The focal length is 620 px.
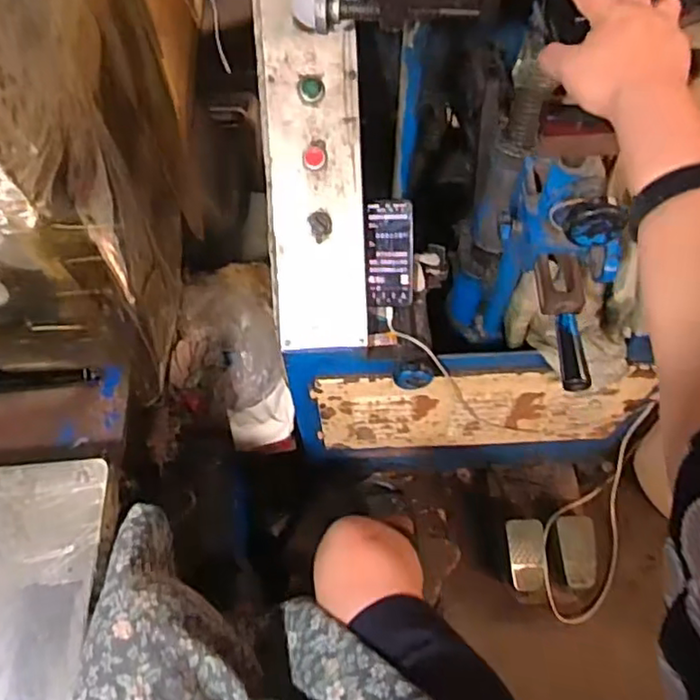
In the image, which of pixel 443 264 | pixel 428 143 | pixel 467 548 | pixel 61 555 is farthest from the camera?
pixel 467 548

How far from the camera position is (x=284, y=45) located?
0.834 m

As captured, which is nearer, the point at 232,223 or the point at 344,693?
the point at 344,693

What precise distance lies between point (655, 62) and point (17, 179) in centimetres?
49.8

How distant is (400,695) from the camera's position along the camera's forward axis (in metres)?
0.554

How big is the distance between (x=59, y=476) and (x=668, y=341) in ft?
2.029

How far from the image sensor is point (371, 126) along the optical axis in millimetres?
1054

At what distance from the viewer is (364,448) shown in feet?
4.037

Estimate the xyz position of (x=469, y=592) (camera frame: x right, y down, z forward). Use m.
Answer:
(0.257, 0.521, 1.341)

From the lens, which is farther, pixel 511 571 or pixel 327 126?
pixel 511 571

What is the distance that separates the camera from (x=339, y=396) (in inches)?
40.35

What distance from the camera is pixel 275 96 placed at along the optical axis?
0.842 m

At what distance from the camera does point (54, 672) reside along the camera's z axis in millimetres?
586

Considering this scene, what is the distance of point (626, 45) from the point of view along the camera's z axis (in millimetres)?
465

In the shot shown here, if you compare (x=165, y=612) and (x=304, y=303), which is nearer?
(x=165, y=612)

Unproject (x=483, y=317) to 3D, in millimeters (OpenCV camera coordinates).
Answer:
(219, -53, 1027)

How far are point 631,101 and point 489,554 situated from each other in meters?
1.158

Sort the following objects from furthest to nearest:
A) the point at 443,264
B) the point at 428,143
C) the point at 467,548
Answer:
the point at 467,548 → the point at 428,143 → the point at 443,264

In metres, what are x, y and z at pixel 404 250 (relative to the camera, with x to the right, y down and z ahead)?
(0.082, -0.150, 0.939)

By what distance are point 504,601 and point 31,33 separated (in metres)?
1.264

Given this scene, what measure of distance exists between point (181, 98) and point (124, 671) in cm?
88.0

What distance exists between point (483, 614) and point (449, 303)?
27.16 inches

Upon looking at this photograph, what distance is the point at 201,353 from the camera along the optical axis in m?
1.304
